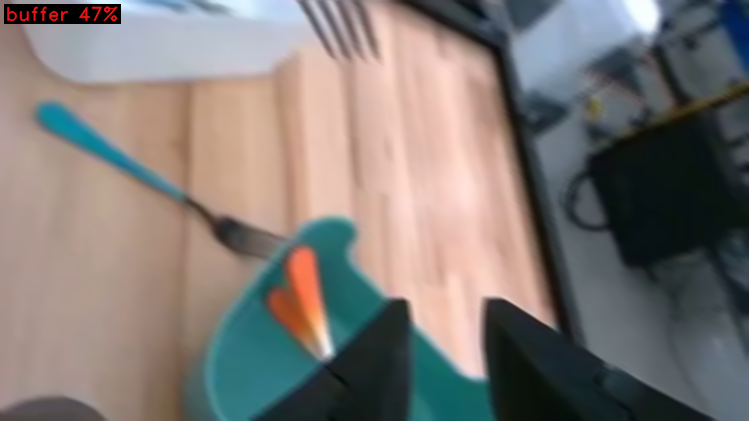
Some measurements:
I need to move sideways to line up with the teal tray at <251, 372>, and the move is 10.6 centimetres to the left.
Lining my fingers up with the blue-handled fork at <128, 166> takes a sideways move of 18.5 centimetres to the left.
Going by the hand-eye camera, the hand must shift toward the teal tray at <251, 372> down.
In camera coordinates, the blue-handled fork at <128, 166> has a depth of 33.4 centimetres.
